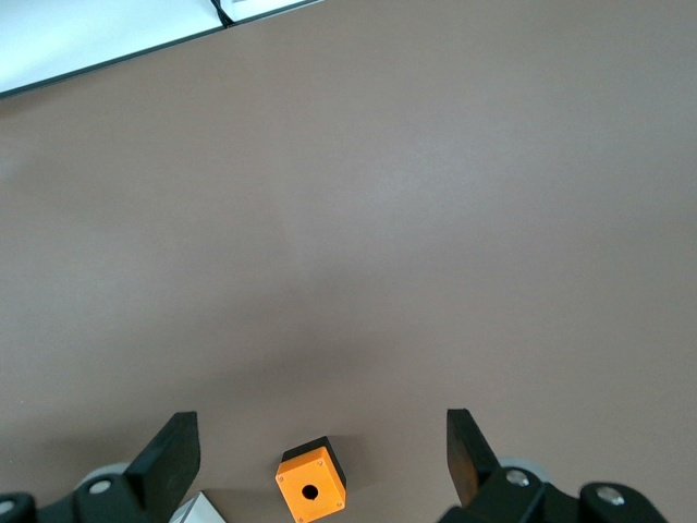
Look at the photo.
Query: What is the direct line distance between the point at <100, 496> and the point at <192, 59>?
[A] 36.7 cm
[B] 22.1 cm
[C] 60.9 cm
[D] 101.1 cm
Result: [C] 60.9 cm
Query: 27 cm: is the point at <76, 46> farther than that from the camera?
[A] Yes
[B] No
Result: [A] Yes
Query: Find the depth of the point at <216, 457>.
[A] 62.4 cm
[B] 37.3 cm
Result: [A] 62.4 cm
